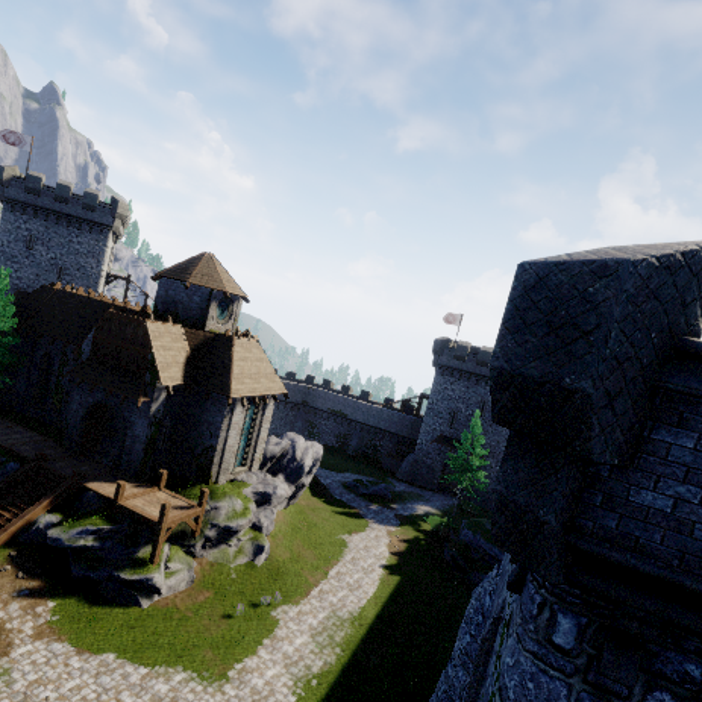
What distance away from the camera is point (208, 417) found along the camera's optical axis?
2918 centimetres

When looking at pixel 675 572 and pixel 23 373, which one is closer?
pixel 675 572

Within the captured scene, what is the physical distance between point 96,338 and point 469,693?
2667cm

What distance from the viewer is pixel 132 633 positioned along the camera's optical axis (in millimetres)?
20846

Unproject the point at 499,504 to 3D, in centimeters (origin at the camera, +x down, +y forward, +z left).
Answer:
(171, 536, -164)

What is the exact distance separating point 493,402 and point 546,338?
1033 mm

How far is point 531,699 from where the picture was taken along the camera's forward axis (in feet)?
17.3

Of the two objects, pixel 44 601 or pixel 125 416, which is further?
pixel 125 416

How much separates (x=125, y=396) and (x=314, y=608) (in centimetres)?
1586

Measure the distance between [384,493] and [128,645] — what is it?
97.9 ft

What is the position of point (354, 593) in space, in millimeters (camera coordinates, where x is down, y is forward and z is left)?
(14821, 28967, -154)

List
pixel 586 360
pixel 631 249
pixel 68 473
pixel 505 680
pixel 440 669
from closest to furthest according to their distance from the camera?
pixel 586 360 < pixel 631 249 < pixel 505 680 < pixel 440 669 < pixel 68 473

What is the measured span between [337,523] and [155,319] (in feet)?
69.7

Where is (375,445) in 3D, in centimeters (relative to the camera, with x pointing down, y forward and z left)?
(1238, 6272, -307)

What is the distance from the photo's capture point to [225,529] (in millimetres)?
27070

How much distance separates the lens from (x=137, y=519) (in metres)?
24.8

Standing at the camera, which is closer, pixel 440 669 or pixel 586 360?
pixel 586 360

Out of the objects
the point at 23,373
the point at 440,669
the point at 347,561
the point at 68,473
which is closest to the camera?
the point at 440,669

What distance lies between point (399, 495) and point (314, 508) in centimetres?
1337

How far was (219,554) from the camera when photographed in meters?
26.9

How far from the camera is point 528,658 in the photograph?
5360mm

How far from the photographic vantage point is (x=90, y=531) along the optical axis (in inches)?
890

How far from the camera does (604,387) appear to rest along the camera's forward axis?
14.1 feet
